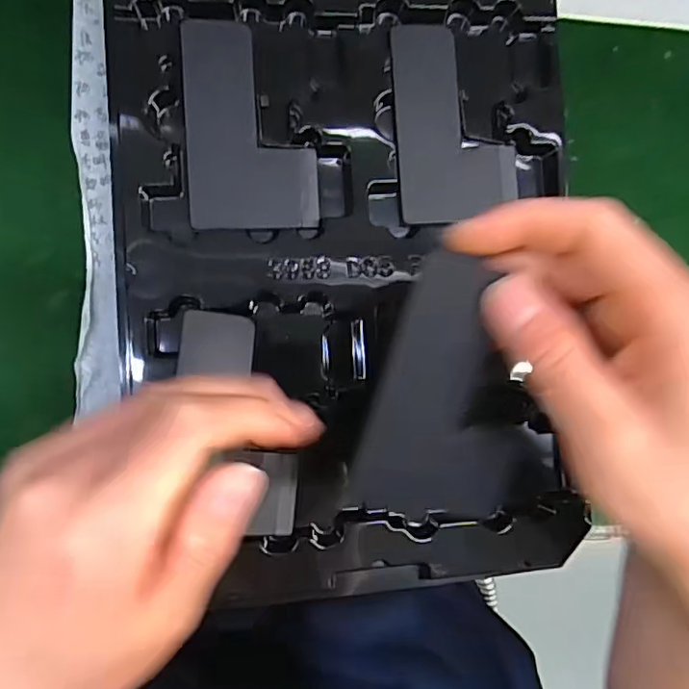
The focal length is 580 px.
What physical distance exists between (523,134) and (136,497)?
0.775 ft

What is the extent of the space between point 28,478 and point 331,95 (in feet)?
0.681

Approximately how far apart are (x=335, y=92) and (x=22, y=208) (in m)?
0.169

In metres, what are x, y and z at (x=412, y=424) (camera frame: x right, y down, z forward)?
(0.024, 0.029, 0.206)

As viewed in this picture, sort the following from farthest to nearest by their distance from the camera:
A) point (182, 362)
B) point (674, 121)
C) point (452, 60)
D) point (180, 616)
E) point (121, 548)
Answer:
point (674, 121), point (452, 60), point (182, 362), point (180, 616), point (121, 548)

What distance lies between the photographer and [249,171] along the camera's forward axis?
26.7 centimetres

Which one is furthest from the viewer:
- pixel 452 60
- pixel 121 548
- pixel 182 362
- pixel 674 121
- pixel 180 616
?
pixel 674 121

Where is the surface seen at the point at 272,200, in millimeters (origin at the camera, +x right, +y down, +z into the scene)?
(-33, -66, 268)

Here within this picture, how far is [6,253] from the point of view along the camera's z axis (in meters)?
0.293

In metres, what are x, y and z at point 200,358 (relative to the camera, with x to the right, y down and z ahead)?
(-0.063, 0.006, 0.255)

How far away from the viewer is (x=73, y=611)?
0.163 m

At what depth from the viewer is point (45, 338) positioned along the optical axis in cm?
28.9

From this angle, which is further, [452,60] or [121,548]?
[452,60]

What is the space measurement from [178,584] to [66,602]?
0.031 m

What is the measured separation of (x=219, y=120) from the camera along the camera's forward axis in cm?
26.5

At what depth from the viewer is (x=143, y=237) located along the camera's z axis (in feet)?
0.831

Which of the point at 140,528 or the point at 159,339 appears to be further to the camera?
the point at 159,339

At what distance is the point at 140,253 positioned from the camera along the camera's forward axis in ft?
0.824

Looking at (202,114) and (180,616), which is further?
(202,114)

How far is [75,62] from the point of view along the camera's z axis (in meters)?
0.298

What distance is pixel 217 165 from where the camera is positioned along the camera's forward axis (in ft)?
0.866

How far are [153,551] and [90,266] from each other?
179 millimetres

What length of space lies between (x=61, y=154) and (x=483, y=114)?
214 millimetres
